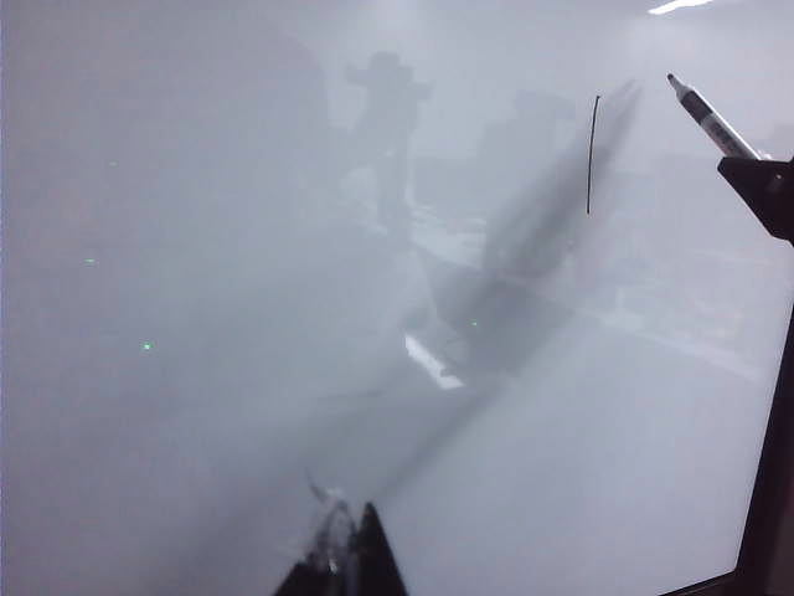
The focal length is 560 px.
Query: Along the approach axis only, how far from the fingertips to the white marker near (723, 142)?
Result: 359 mm.
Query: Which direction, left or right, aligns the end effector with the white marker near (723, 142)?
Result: Right.
